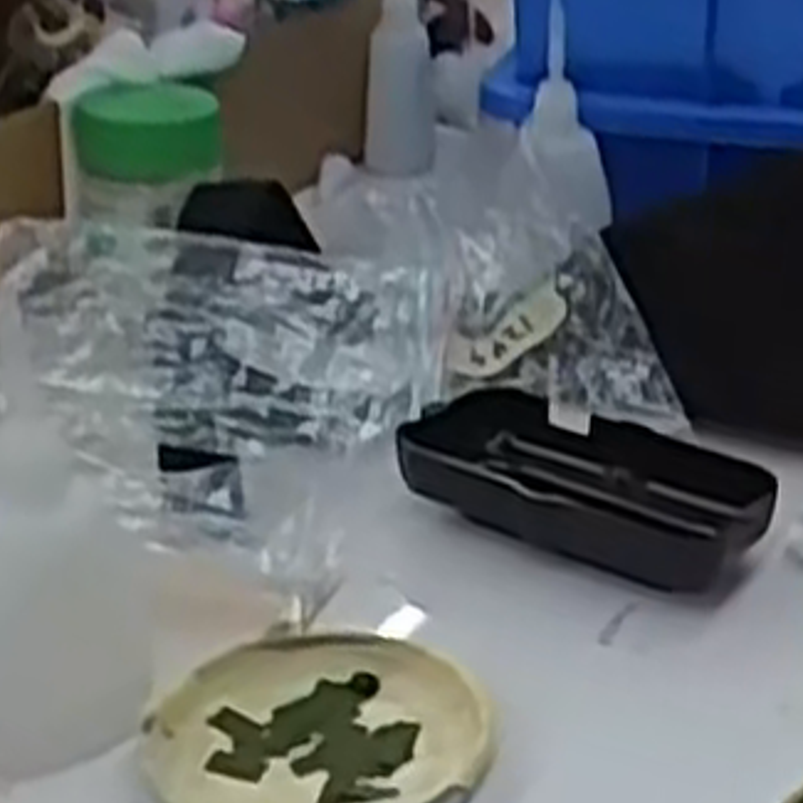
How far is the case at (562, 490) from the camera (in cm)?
51.8
